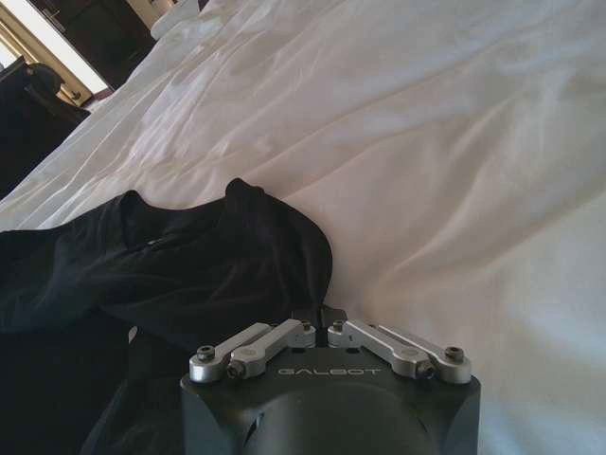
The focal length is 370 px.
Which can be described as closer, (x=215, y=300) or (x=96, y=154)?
(x=215, y=300)

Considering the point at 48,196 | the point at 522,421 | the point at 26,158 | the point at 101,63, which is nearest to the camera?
the point at 522,421

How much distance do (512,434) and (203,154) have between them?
1.168 ft

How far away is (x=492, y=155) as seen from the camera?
0.705ft

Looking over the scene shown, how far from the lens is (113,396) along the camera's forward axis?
0.816 feet

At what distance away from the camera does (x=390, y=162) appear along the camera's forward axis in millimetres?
255

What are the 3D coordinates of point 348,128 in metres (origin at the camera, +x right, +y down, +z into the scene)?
(0.041, -0.083, 0.302)

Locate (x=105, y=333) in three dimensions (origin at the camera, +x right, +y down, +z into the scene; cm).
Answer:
(-15.4, 8.2, 29.4)

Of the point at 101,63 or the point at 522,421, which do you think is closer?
the point at 522,421

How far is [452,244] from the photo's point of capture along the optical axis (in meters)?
0.194

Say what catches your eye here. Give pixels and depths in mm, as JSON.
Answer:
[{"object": "black T-shirt", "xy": [190, 266], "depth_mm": 282}]

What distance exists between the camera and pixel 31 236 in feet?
1.438

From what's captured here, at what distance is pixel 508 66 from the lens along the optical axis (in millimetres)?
255

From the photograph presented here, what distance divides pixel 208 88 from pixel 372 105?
0.930ft

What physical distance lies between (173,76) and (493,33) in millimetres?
552

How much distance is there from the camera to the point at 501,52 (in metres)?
0.267

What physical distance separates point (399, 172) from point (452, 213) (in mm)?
53

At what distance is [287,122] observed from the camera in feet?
1.152
